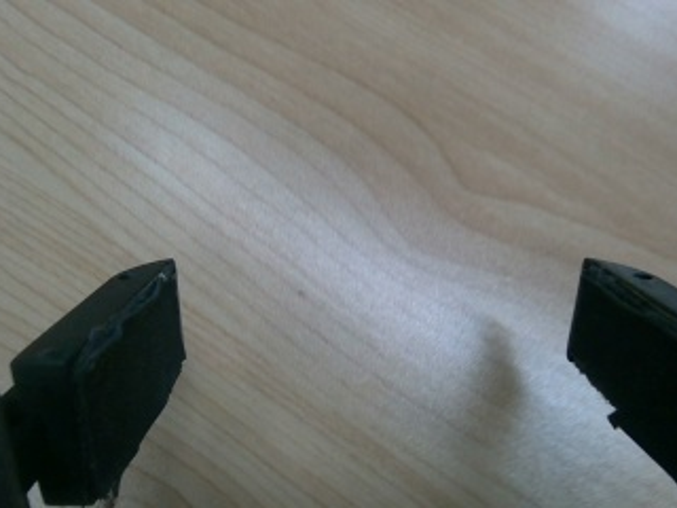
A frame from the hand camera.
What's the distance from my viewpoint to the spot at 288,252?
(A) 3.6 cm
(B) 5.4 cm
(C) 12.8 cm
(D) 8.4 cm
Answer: C
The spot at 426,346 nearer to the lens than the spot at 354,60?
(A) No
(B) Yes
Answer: B
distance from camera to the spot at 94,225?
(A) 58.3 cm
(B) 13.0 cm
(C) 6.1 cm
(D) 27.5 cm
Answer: B
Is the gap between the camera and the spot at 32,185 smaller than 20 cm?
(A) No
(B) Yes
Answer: B
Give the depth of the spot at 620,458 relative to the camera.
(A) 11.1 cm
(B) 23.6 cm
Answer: A
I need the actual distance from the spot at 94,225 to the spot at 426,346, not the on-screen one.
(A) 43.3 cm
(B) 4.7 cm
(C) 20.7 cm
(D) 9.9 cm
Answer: D
